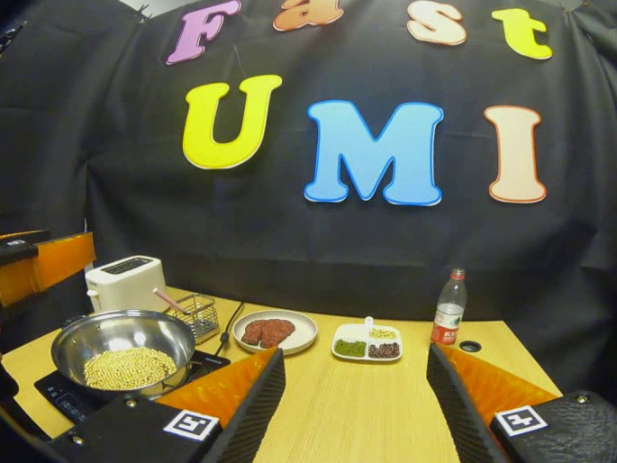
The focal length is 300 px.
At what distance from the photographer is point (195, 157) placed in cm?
82.8

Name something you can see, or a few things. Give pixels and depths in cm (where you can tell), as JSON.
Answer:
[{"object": "cooktop", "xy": [66, 397]}, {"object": "white toaster", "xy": [126, 282], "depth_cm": 59.5}, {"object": "wooden table", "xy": [358, 442], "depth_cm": 32.6}, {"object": "pot", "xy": [121, 331], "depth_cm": 44.3}, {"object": "wire basket", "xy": [197, 317]}, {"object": "bottle", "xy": [448, 319], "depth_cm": 53.5}]

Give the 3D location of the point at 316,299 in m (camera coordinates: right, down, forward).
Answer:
(0.020, 0.219, 0.806)

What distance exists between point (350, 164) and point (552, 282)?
68.6cm

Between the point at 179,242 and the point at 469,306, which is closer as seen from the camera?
the point at 469,306

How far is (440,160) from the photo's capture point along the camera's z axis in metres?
0.662

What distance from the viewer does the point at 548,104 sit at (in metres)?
0.533

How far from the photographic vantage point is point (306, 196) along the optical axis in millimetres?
770

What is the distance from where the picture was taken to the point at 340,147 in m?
0.730

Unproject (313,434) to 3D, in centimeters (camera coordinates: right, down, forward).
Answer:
(-0.7, 36.0, 35.1)

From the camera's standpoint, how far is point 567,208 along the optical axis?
0.553 meters

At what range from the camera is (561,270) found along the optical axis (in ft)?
1.881

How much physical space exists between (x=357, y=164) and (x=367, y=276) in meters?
0.338

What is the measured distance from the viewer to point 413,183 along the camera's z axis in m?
0.688

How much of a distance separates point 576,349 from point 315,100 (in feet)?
3.724

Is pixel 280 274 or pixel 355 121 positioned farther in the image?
pixel 280 274

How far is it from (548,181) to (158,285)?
1.106m
